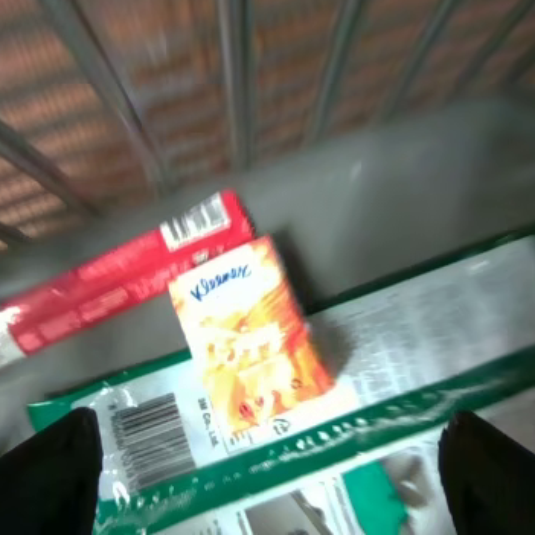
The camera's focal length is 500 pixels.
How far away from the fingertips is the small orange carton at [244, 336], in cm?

11.0 cm.

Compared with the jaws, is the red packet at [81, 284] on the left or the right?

Left.

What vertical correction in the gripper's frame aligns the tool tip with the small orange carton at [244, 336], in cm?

4.5 cm down.

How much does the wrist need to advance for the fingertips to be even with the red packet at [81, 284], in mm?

133 mm.

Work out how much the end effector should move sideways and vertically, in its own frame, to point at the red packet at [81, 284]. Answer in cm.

8.7 cm left, 4.0 cm down.

